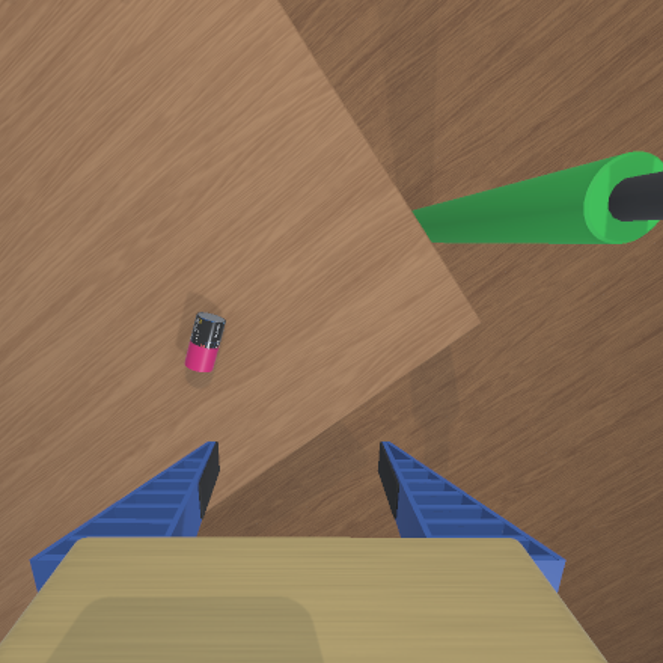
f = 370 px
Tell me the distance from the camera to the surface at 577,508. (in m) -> 1.384 m
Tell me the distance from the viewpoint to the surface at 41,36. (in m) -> 0.342 m
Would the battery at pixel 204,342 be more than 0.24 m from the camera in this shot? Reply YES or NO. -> YES
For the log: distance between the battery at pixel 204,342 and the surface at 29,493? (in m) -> 0.336 m
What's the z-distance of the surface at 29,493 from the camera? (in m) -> 0.445 m
